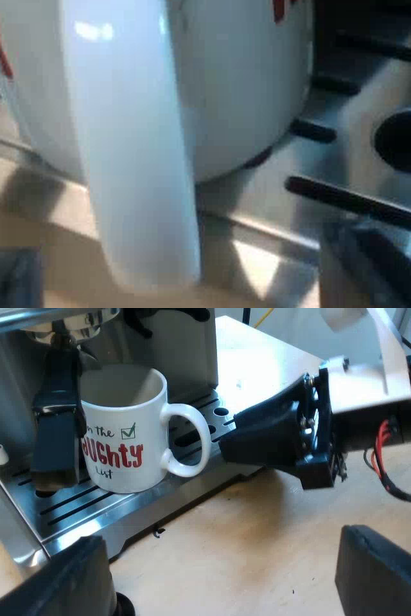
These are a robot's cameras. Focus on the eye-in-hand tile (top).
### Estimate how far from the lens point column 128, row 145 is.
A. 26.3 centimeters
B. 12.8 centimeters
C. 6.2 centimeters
B

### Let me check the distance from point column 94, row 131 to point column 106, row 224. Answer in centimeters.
1.6 centimeters

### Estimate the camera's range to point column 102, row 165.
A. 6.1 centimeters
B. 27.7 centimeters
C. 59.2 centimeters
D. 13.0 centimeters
D

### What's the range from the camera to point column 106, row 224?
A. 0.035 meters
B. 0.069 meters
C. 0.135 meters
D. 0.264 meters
C

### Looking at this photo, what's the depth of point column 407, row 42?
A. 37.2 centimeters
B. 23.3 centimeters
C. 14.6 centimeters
B

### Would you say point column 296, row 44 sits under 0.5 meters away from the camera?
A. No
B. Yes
B

